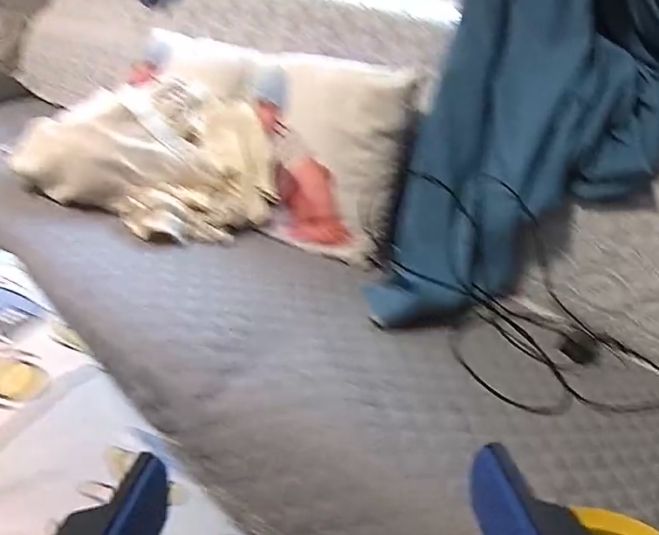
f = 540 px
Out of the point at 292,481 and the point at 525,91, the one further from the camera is the point at 525,91.
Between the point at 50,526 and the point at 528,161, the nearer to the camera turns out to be the point at 50,526.
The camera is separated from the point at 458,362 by 29 in.
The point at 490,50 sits 37 in from the camera.
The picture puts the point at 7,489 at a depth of 10 in.
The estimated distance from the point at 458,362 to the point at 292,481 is 12 in.
